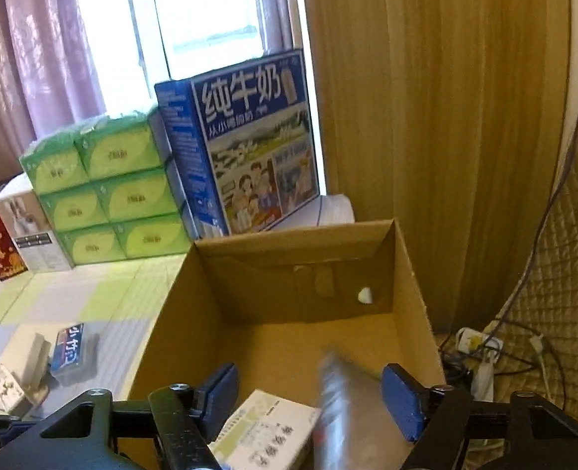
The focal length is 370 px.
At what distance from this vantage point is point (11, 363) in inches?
17.50

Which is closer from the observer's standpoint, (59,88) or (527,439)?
(527,439)

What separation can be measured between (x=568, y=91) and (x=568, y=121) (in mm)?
62

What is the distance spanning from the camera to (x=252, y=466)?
0.800 ft

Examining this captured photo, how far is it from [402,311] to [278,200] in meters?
0.325

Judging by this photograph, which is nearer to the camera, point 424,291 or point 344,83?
point 344,83

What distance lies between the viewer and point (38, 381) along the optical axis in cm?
38.5

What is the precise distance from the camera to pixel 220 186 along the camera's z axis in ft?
1.709

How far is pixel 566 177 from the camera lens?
0.521 metres

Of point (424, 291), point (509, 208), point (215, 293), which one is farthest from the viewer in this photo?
point (424, 291)

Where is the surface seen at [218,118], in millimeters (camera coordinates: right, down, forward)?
(-96, -159, 484)

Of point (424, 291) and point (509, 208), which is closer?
point (509, 208)

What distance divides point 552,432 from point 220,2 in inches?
67.98

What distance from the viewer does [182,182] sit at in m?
0.562

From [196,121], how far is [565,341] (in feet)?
2.317

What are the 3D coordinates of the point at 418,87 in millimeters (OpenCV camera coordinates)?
(214, -256, 576)

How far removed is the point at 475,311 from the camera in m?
0.856

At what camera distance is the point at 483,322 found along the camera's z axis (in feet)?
2.866

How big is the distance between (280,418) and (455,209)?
57.5cm

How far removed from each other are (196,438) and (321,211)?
58.8 cm

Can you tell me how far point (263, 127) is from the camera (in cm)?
54.6

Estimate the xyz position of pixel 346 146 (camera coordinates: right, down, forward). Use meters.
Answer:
(0.099, -0.156, 0.638)

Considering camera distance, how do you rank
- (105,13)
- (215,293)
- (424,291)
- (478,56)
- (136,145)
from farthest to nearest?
(105,13), (424,291), (478,56), (136,145), (215,293)
